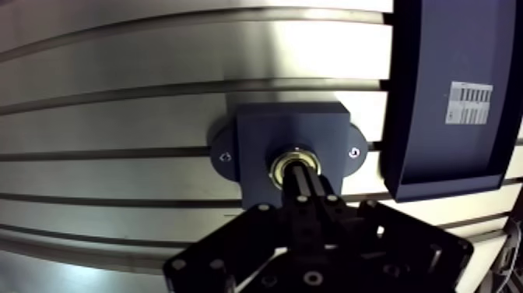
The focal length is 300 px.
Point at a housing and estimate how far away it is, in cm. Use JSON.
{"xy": [265, 128], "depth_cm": 19.3}
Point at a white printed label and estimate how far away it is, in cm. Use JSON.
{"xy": [468, 104], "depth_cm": 19.9}
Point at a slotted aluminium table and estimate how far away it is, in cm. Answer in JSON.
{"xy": [117, 102], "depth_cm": 21.0}
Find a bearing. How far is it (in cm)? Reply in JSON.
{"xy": [276, 167], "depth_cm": 19.4}
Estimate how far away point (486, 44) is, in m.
0.17
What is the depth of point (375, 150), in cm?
22.7
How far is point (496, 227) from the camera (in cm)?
27.2
